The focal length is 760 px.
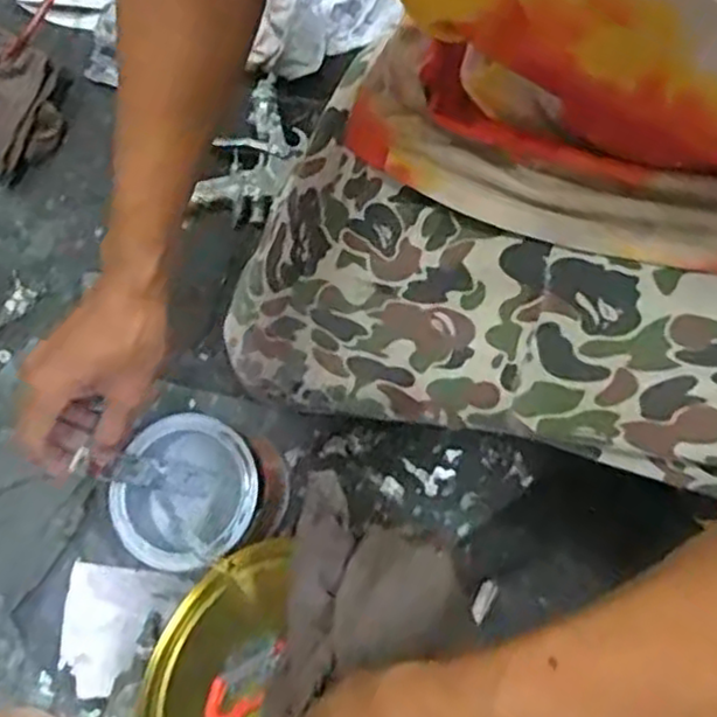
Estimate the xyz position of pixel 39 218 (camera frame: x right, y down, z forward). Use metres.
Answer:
(-0.324, -0.149, 0.784)

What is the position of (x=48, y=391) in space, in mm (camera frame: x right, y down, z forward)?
(-195, 16, 506)

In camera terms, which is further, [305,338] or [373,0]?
[373,0]

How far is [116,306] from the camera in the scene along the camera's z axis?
49.7 centimetres

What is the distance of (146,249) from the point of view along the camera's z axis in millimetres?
478

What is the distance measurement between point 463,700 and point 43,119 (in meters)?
0.69

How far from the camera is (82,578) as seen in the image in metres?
0.71

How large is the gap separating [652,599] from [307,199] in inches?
15.05

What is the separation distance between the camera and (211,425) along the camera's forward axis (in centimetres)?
61.0

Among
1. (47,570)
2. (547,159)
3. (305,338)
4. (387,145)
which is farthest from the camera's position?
(47,570)

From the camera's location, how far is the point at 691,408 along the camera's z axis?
0.37 m

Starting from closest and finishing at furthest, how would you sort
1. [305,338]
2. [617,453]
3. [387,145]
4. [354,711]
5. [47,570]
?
1. [354,711]
2. [617,453]
3. [387,145]
4. [305,338]
5. [47,570]

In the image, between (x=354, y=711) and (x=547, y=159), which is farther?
(x=547, y=159)

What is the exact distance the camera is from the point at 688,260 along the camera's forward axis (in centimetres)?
39.1

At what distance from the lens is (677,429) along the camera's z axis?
375 mm

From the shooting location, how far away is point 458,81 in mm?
462

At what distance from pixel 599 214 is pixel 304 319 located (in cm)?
24.9

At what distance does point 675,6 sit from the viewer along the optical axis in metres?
0.27

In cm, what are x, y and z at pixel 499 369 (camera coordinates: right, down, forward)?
(8.5, 0.3, 46.0)

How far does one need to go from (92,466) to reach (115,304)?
12.5 centimetres

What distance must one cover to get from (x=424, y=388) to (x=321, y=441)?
0.24m

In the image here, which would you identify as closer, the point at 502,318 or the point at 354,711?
the point at 354,711

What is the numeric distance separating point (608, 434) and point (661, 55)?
0.637ft
